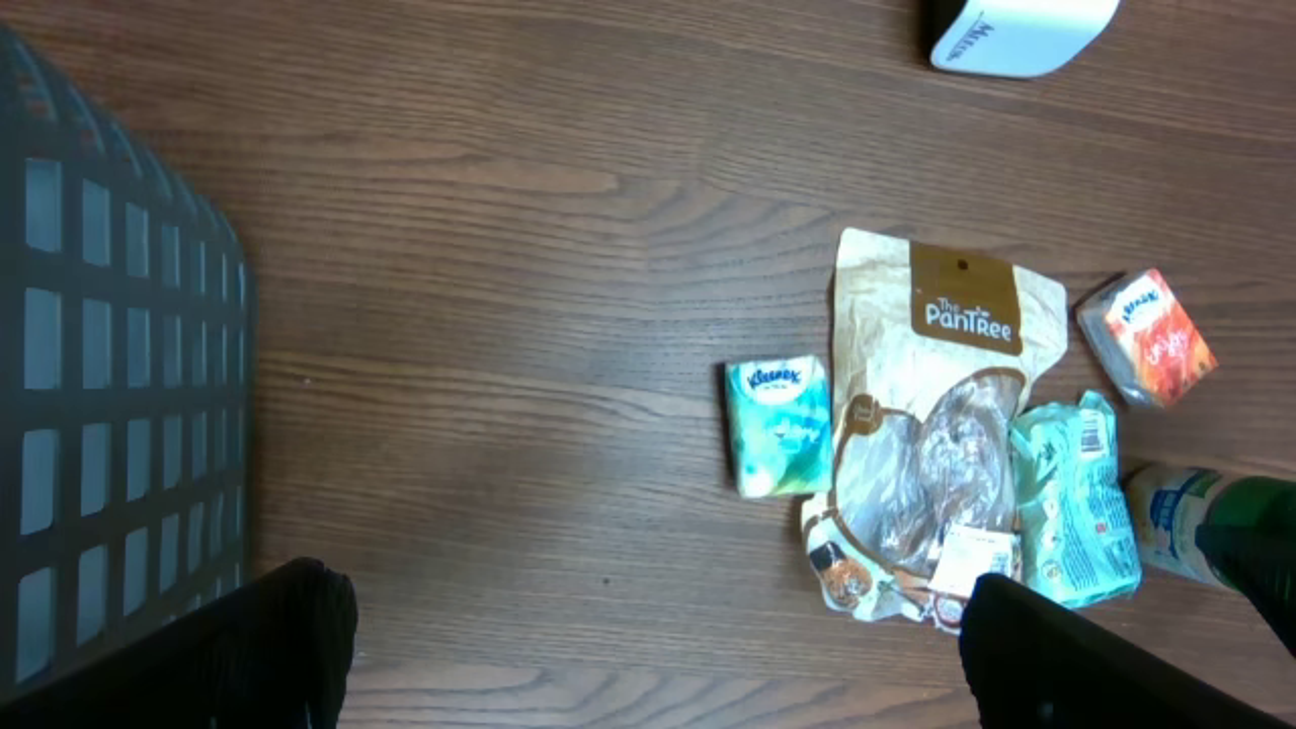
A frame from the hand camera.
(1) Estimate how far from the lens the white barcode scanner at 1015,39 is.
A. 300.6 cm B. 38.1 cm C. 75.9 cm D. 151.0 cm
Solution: B.
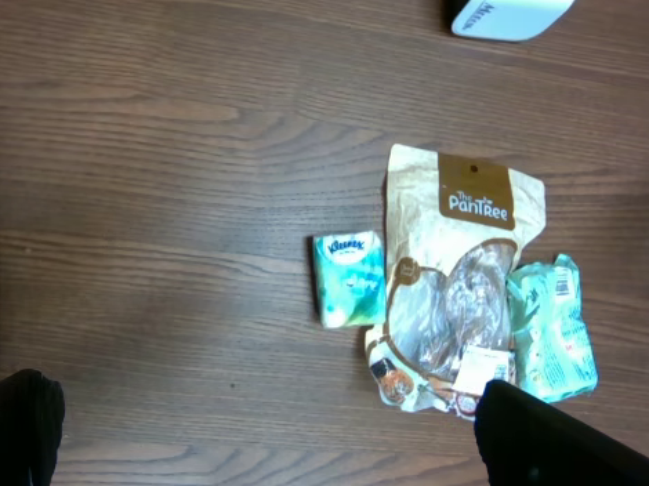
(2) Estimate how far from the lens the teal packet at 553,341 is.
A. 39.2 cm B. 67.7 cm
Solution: A.
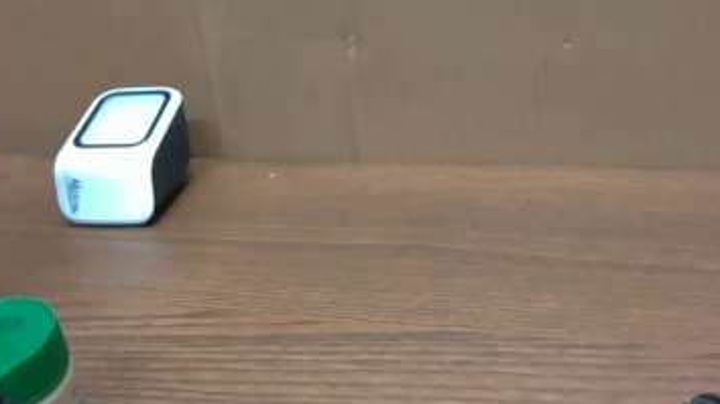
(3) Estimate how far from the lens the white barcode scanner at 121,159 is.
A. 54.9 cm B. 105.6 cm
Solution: A.
